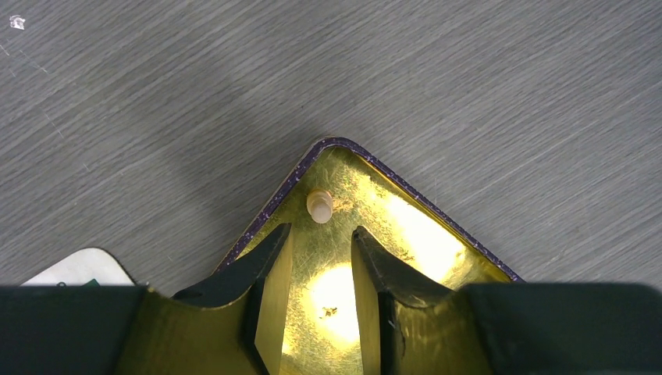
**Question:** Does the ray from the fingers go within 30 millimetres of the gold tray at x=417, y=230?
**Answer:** No

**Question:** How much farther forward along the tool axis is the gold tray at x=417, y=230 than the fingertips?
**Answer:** Approximately 3.8 centimetres

